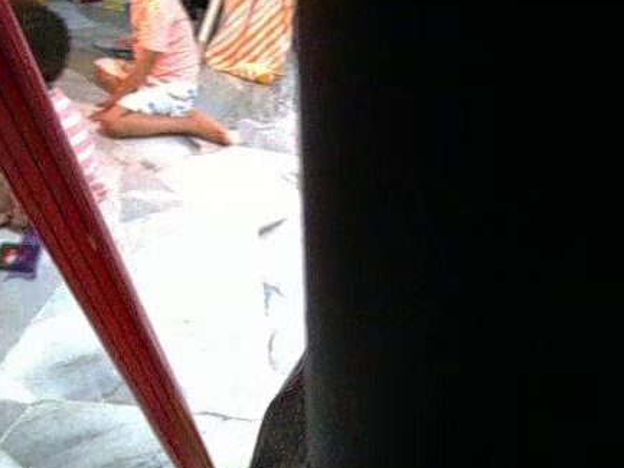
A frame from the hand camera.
Am I right that the wide dark pole at pixel (x=539, y=261) is closer to the camera than the point at (x=203, y=298), or not?
A) No
B) Yes
B)
Which is farther away in this picture, the point at (x=407, y=318) or the point at (x=257, y=313)?
A) the point at (x=257, y=313)
B) the point at (x=407, y=318)
A)
What's the as-the-crow-flies distance from the point at (x=258, y=336) to the wide dark pole at pixel (x=539, y=261)?
A) 110 centimetres
B) 161 centimetres
A)
Tell me the distance from the camera to the point at (x=15, y=344).
A) 147 centimetres
B) 72 centimetres
C) 103 centimetres
C)
In this image, which is closer: the point at (x=339, y=222) or the point at (x=258, y=336)?
A) the point at (x=258, y=336)
B) the point at (x=339, y=222)
B)
At what distance from the camera does the point at (x=476, y=439) appear?
A) 6 centimetres
B) 11 centimetres
A)
Tell me the distance between the point at (x=407, y=318) and the point at (x=257, y=313).
A) 24 centimetres
B) 41 centimetres
C) 68 centimetres
D) 114 centimetres
D)
